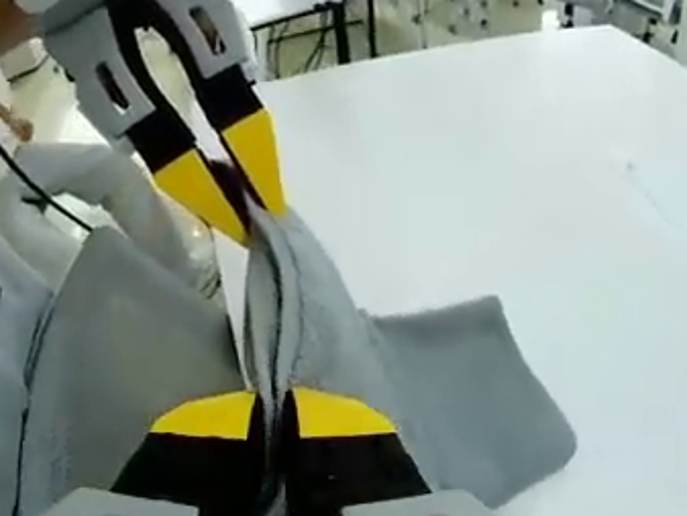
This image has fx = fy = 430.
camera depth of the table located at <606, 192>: 52.2 cm
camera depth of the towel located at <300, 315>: 14.6 cm
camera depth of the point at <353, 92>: 72.2 cm
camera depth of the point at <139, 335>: 31.4 cm
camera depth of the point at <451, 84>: 72.9 cm
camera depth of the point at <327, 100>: 70.8 cm
